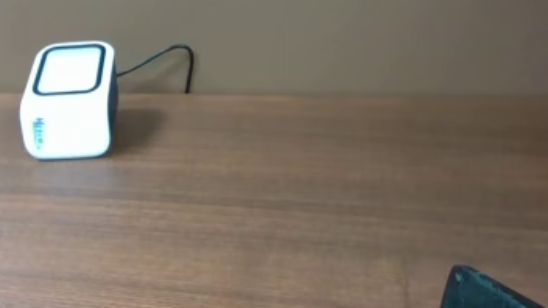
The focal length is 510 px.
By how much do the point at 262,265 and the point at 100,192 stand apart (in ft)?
0.560

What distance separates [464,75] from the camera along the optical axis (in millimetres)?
614

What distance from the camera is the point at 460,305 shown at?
9.7cm

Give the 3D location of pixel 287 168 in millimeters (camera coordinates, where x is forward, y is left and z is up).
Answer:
(485, -10, -13)

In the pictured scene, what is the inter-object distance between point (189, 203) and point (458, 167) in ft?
0.807

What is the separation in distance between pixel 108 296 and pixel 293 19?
0.375 metres

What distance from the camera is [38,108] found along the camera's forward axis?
46.7 centimetres

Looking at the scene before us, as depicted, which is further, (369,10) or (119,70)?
(119,70)

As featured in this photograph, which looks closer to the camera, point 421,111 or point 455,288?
point 455,288

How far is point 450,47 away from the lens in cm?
59.6

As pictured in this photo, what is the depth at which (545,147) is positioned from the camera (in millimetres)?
521

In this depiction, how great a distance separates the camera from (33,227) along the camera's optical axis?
1.314ft

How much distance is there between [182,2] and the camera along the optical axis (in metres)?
0.574

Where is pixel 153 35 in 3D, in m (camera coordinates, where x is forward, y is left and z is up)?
(0.597, 0.148, 0.146)

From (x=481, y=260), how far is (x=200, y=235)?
20.2cm

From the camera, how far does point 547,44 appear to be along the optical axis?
59.1 cm

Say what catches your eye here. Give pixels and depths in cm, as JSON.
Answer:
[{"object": "back wall", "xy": [165, 59], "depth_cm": 61.4}]

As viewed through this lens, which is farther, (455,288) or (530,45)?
(530,45)
